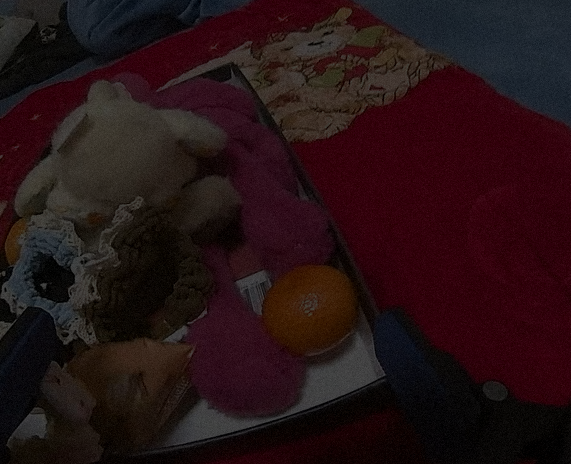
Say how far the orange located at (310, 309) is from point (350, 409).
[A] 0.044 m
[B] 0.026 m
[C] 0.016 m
[A]
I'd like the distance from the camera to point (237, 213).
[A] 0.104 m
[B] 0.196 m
[B]
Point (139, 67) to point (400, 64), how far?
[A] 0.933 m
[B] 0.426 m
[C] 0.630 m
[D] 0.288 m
[B]
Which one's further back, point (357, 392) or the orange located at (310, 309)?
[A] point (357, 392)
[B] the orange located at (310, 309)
[B]
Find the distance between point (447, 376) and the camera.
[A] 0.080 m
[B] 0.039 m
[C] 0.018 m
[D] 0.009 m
[A]
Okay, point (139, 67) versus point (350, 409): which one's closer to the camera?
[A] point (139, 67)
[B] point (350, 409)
[B]
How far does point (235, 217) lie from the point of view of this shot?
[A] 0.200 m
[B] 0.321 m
[A]
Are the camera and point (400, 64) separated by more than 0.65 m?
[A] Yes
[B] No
[B]
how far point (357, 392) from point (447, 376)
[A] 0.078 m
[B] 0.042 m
[B]
